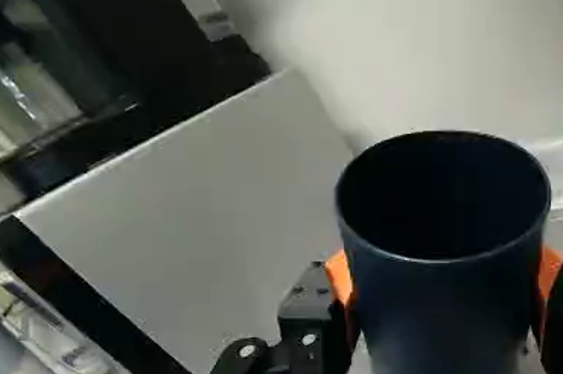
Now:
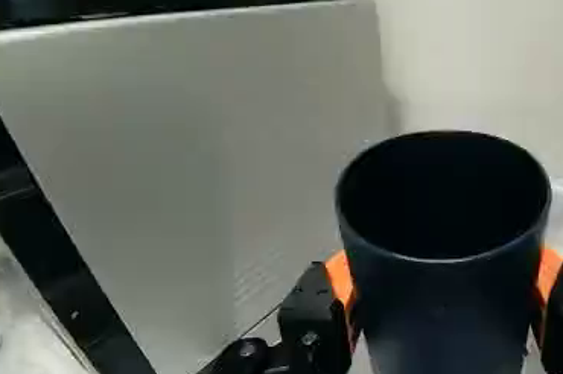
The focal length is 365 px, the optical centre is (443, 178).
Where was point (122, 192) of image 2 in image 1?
[157, 278]
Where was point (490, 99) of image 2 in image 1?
[424, 104]
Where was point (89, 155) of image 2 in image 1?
[125, 260]
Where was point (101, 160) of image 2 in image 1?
[134, 260]
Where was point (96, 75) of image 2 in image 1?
[110, 203]
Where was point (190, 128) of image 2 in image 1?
[189, 216]
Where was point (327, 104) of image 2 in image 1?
[291, 160]
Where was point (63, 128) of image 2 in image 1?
[101, 247]
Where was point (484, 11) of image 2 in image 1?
[388, 38]
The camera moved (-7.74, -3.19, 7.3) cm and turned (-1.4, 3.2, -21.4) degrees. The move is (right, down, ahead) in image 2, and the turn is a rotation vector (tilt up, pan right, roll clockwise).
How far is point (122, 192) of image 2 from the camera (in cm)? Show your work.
Same point in image 1: (157, 278)
Lens distortion: small
With the camera's turn undone = (157, 278) rotated by (1.4, -3.2, 21.4) degrees = (107, 153)
Disparity in y = 153 - 192 = -39 px
Pixels from centre = 153 - 178 = -25 px
Depth = (focal length * move down - pixels from centre * move ahead) / disparity = (365 * (-3.19) - (-25) * 7.3) / (-39) = (-1164.35 - (-182.5)) / (-39) = -981.85 / (-39) = 25.2 cm
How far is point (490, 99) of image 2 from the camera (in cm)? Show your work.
Same point in image 1: (424, 104)
Lens distortion: small
With the camera's turn undone = (424, 104) rotated by (1.4, -3.2, 21.4) degrees = (434, 89)
Disparity in x = 434 - 490 = -56 px
Pixels from centre = 434 - 443 = -9 px
Depth = (focal length * move right - pixels from centre * move ahead) / disparity = (365 * (-7.74) - (-9) * 7.3) / (-56) = (-2825.1 - (-65.7)) / (-56) = -2759.4 / (-56) = 49.3 cm
